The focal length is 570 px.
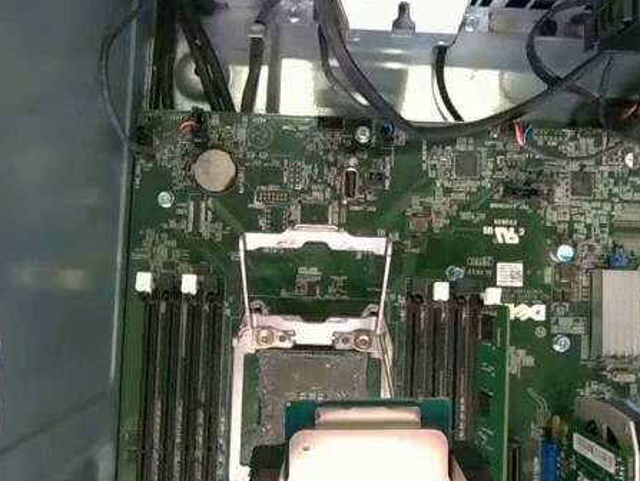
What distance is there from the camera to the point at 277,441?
26.7 centimetres

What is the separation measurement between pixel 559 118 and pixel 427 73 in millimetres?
73

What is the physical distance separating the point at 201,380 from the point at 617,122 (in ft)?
0.785

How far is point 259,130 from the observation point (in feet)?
0.916

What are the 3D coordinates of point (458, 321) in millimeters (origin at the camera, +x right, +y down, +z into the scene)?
(66, 38, 268)

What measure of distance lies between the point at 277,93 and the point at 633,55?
179 millimetres

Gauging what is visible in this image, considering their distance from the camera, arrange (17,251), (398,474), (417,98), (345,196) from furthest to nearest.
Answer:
(417,98), (345,196), (17,251), (398,474)

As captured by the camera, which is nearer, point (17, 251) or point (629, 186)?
point (17, 251)

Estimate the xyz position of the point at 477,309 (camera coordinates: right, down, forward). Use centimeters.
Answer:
(7.4, 3.3, 26.6)

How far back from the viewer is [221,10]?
0.300m

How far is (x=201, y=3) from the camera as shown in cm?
29.4

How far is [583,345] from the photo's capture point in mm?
273

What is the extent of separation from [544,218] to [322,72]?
135 millimetres

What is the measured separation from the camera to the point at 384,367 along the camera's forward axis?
0.886 ft

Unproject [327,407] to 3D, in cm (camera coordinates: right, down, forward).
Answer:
(0.2, 4.5, 15.4)

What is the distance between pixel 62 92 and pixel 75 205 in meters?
0.043

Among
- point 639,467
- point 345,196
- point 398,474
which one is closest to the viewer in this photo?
point 398,474

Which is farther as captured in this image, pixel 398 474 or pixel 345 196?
pixel 345 196

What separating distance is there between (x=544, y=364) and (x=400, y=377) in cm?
7.1

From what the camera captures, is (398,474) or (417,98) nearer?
(398,474)

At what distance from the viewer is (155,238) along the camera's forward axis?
0.276 m

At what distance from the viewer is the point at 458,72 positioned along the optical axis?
0.967ft

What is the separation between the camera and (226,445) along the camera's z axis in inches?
10.60
